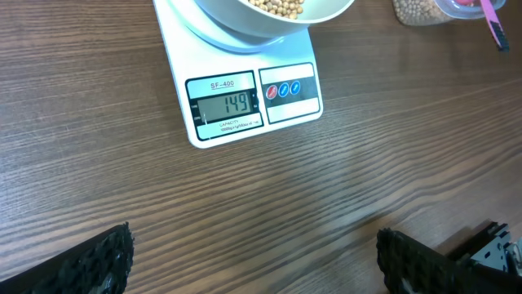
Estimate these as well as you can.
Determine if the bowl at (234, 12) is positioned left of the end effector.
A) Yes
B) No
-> A) Yes
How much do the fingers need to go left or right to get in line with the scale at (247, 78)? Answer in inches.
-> 0.5in to the left
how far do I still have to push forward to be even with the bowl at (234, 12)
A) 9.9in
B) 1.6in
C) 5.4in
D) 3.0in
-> C) 5.4in
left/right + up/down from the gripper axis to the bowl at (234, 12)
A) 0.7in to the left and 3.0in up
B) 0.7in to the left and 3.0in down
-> A) 0.7in to the left and 3.0in up
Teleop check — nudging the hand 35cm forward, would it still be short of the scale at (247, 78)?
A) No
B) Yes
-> A) No
